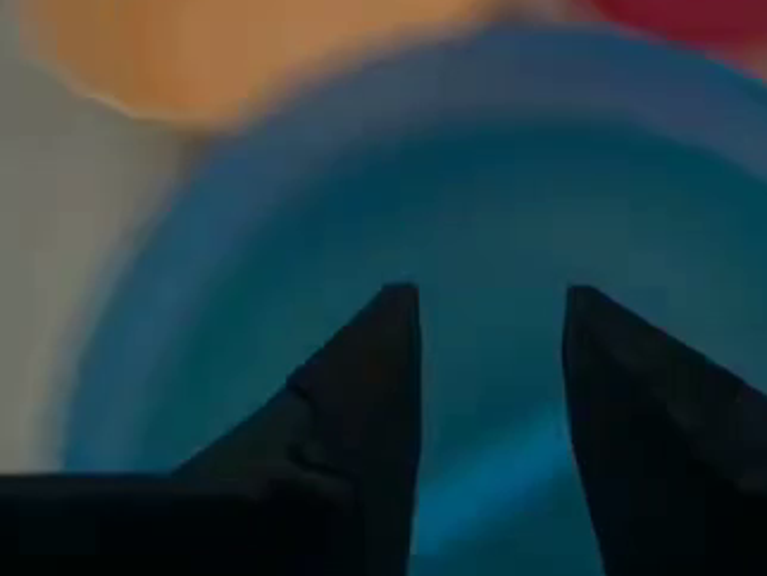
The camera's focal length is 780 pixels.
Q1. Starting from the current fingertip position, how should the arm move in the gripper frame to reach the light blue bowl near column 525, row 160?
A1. Right: 1.6 cm; up: 0.0 cm; forward: 6.9 cm

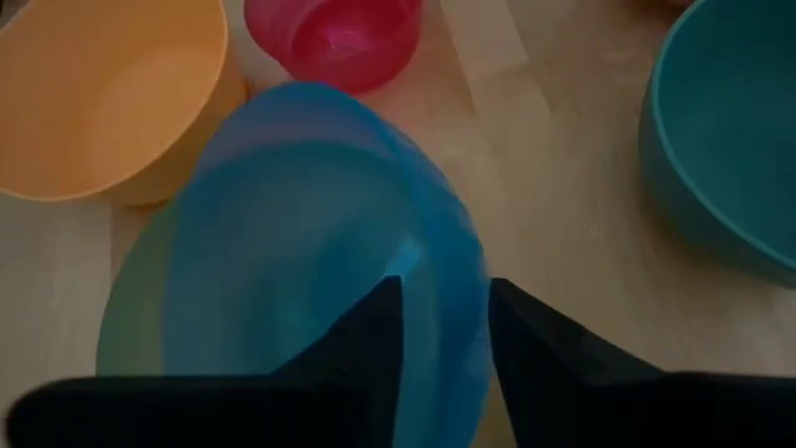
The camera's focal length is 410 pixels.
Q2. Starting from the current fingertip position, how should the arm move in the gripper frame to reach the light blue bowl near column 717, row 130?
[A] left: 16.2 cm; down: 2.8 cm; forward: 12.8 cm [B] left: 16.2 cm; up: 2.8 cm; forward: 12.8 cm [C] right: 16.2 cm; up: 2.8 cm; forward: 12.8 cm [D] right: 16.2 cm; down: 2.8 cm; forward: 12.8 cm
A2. C

